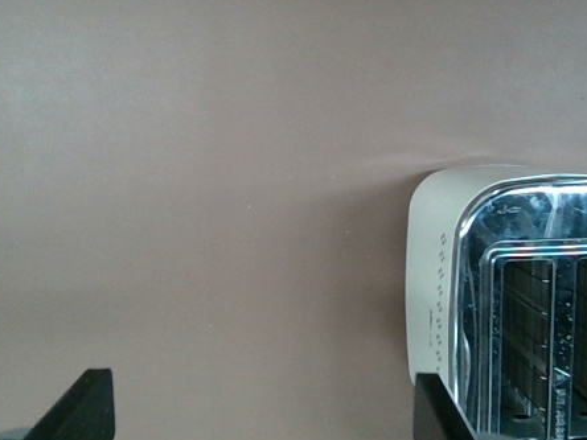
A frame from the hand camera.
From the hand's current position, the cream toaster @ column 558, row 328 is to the right.
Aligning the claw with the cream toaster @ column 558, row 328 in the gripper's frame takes 0.193 metres to the right and 0.054 metres down.
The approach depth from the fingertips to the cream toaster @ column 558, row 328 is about 0.187 metres.
